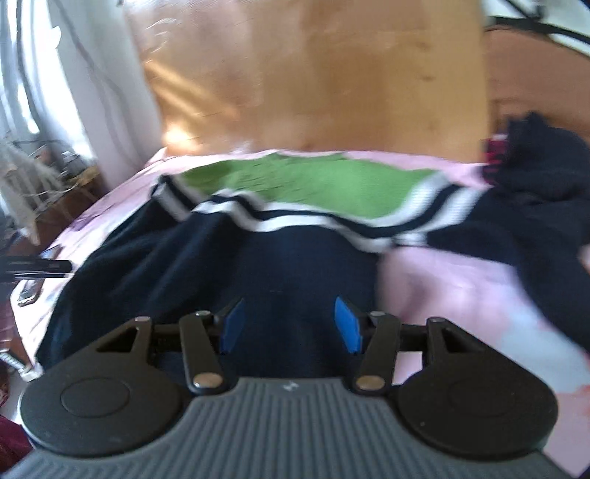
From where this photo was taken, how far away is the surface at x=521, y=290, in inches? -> 8.0
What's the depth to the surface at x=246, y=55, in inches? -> 16.3
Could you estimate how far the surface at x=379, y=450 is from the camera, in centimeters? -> 3.8
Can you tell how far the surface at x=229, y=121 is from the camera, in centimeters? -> 54.5
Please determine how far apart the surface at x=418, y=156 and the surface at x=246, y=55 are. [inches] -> 14.2
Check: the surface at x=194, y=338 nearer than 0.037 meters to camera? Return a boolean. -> false
